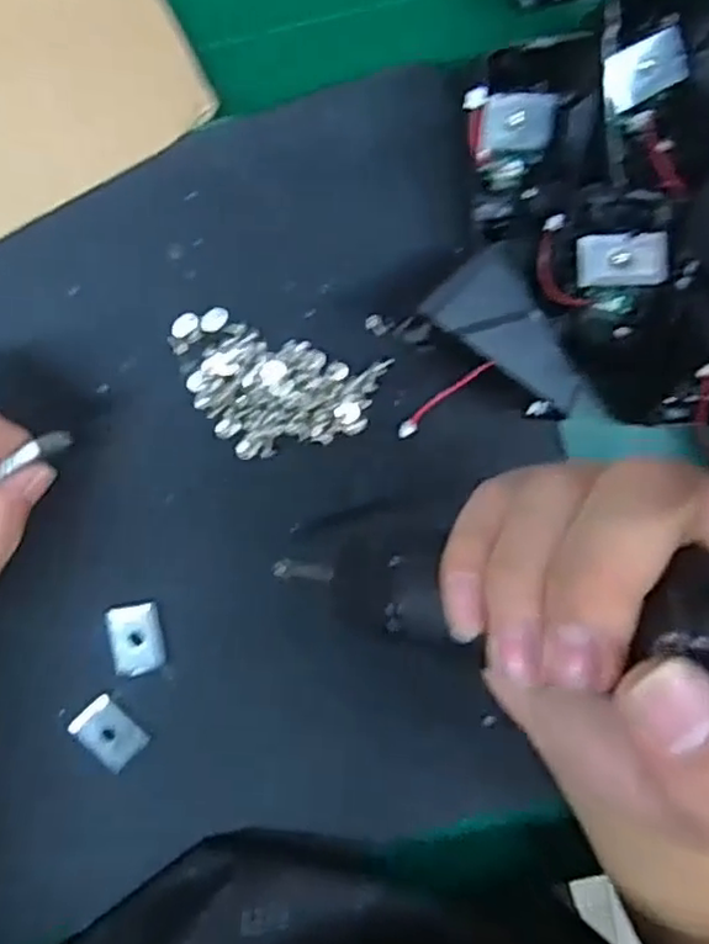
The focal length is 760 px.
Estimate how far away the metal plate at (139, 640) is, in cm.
30.9
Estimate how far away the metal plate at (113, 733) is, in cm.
31.2
